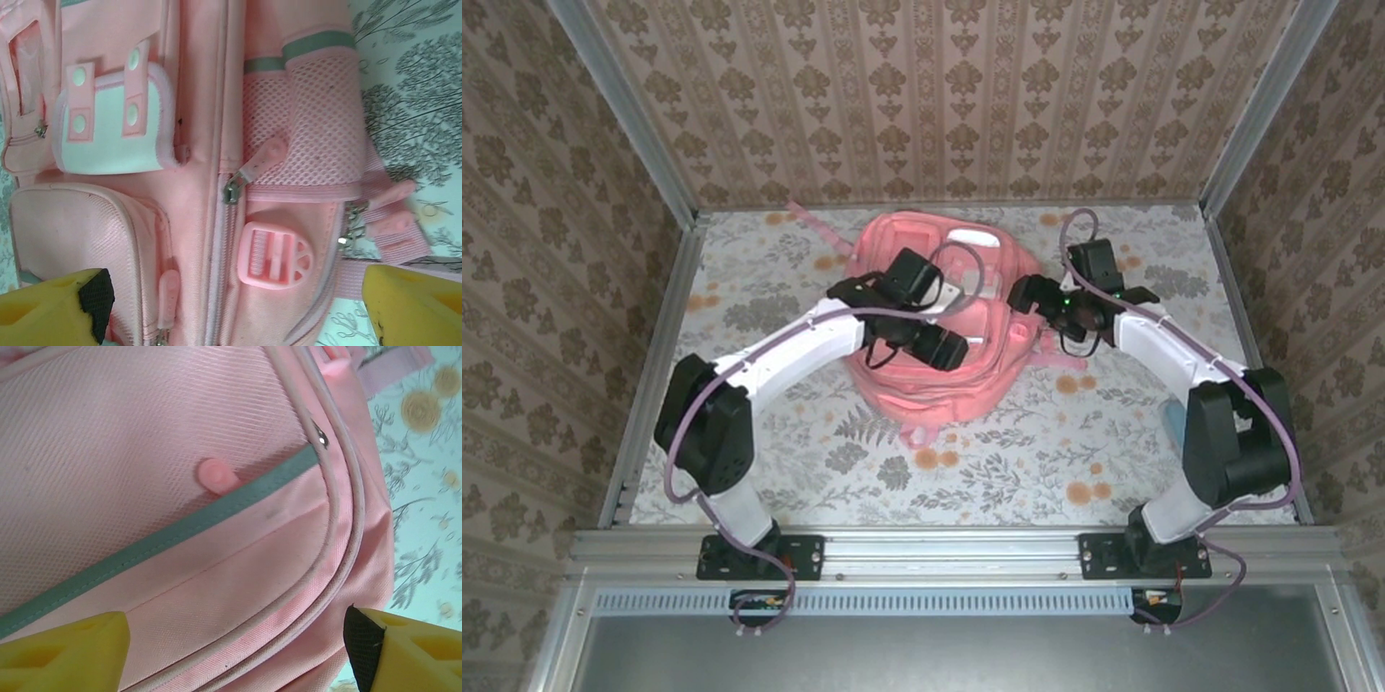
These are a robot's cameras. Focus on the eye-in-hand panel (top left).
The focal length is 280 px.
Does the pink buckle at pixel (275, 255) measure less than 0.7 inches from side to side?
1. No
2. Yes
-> 1. No
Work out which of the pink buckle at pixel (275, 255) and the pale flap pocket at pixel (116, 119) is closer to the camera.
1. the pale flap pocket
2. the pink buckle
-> 2. the pink buckle
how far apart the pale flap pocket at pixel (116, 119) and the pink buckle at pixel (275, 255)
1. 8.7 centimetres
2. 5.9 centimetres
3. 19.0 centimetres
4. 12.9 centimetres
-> 4. 12.9 centimetres
